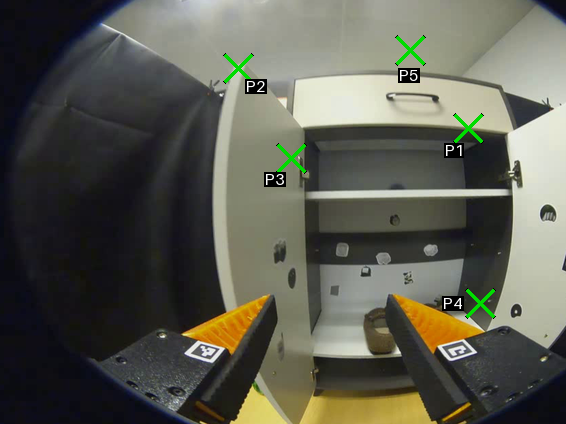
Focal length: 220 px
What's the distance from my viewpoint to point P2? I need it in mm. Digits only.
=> 187
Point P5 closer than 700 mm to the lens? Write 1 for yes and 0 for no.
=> 0
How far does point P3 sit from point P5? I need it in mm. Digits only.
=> 2088
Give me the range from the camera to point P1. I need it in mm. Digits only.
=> 295
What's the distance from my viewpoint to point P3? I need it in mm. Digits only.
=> 345
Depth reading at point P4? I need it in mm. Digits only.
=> 366
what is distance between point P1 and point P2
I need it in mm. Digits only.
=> 443
